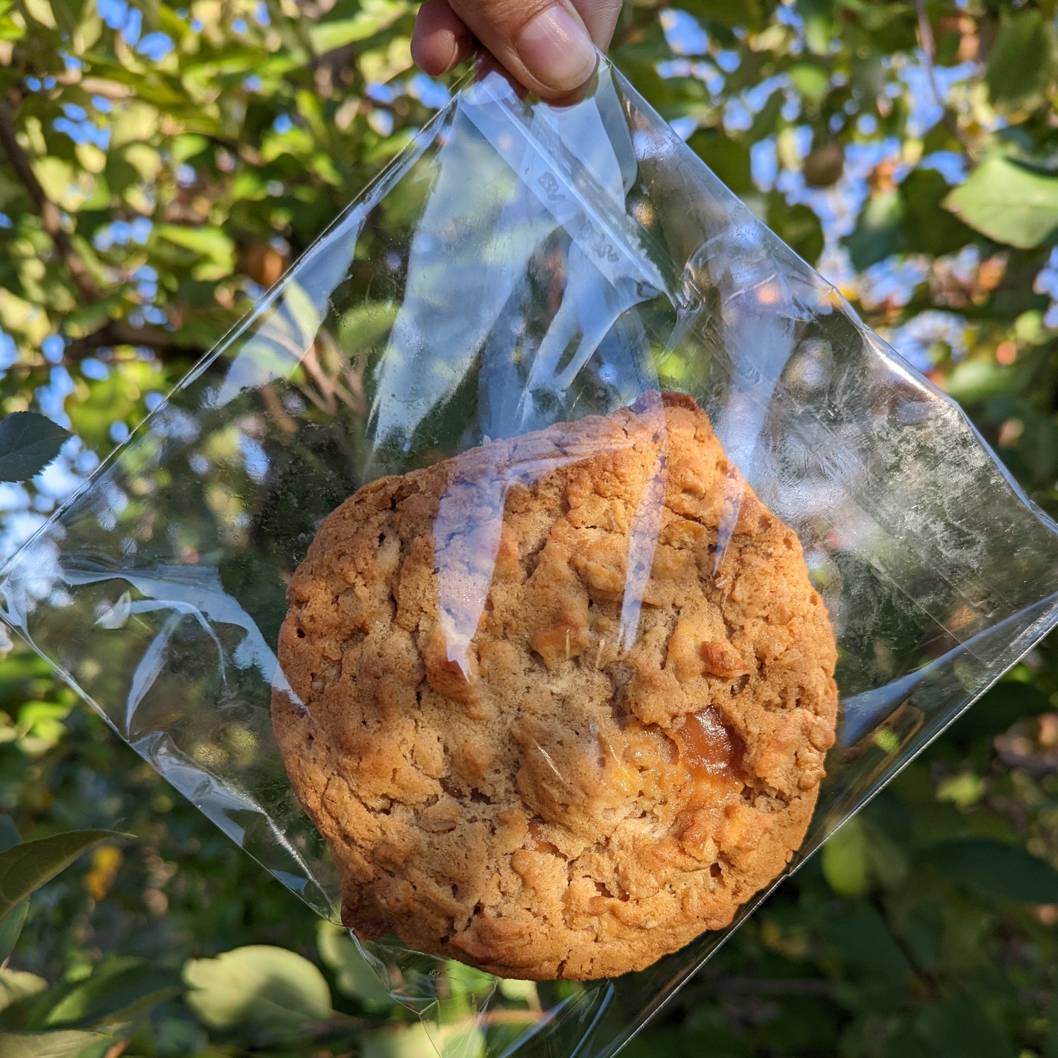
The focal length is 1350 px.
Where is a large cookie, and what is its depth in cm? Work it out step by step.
Location: (556, 694)
Edges: (371, 935), (734, 470)
Apparent span = sqrt((734 - 371)^2 + (935 - 470)^2) = 590 px
Real span: about 10.0 cm
Distance from the camera = focal length * real span / apparent span = 1350 * 10.0 / 590 = 22.9 cm
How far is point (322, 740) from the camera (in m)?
0.23
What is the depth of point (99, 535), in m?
0.26
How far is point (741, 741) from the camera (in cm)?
23.0
